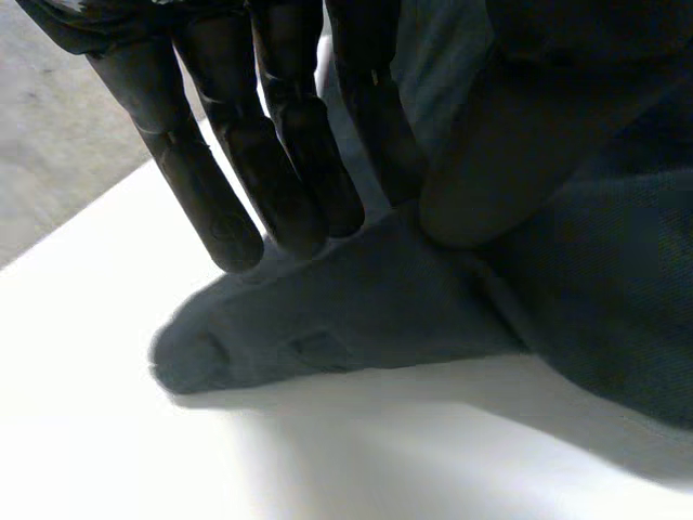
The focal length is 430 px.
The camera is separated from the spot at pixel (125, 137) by 0.665 metres.
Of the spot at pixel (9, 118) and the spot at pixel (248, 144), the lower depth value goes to the spot at pixel (248, 144).
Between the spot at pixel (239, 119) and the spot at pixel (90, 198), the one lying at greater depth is the spot at pixel (90, 198).
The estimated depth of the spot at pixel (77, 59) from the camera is 0.608 metres.
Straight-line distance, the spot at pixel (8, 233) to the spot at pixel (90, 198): 0.113 metres.
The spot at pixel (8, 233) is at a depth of 0.565 metres.
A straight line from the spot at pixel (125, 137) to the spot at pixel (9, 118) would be 0.145 metres long.
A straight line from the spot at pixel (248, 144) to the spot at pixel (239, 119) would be 0.009 metres long.
